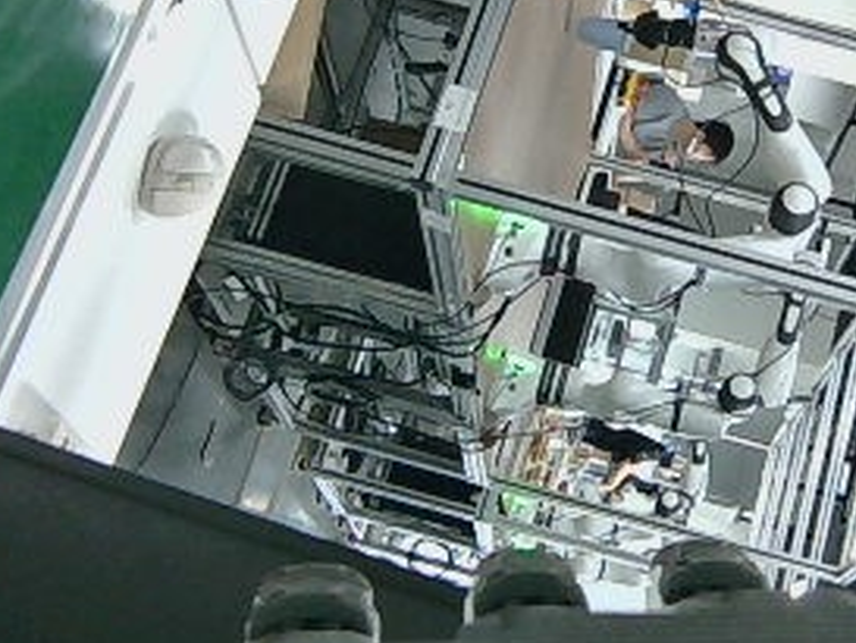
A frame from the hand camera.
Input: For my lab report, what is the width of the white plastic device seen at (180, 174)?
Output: 6.3 centimetres
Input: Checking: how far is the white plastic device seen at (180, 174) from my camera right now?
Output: 108.1 centimetres
